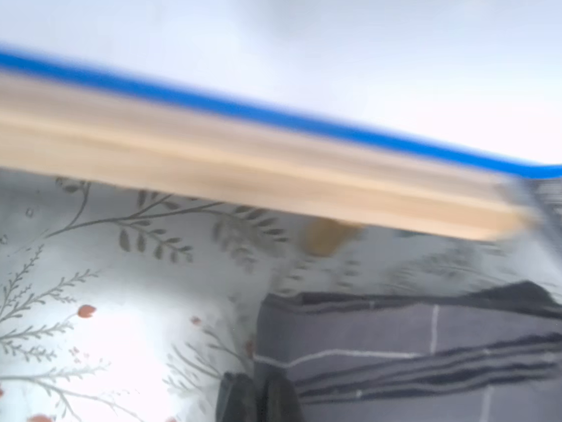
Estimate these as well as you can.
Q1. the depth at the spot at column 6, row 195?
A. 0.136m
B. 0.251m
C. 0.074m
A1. A

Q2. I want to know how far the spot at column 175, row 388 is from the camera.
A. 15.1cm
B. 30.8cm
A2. A

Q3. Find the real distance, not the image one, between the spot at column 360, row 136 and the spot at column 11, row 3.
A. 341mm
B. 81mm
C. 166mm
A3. B

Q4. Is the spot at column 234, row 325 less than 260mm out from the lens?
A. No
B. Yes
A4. B

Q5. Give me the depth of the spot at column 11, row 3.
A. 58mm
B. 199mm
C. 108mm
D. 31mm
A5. A

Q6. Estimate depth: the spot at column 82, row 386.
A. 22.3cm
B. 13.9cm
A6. B

